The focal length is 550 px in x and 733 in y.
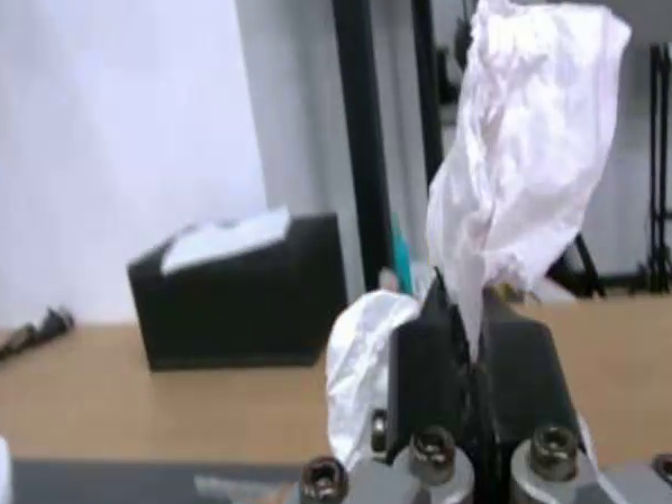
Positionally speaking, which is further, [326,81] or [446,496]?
[326,81]

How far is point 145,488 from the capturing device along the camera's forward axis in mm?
448

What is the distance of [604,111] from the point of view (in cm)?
12.0

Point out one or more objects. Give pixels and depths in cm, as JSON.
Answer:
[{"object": "tissue", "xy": [527, 136], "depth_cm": 11.9}]

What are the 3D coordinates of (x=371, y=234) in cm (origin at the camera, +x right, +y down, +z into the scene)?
(5.4, -1.9, 80.7)

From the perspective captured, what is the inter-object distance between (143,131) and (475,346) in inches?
26.58

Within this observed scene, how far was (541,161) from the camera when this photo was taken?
4.66 inches

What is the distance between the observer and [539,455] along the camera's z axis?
0.086 m

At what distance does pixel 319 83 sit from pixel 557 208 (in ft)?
2.463

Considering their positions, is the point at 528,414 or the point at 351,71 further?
the point at 351,71

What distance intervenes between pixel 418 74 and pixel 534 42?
1.175 meters

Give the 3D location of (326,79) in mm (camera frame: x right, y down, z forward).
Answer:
(-11, -197, 861)

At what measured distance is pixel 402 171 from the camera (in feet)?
4.072

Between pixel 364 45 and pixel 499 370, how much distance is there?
0.675m

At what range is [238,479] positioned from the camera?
1.413 feet

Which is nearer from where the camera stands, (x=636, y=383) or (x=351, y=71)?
(x=636, y=383)

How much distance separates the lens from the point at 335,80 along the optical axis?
89.0cm

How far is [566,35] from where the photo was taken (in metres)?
0.121
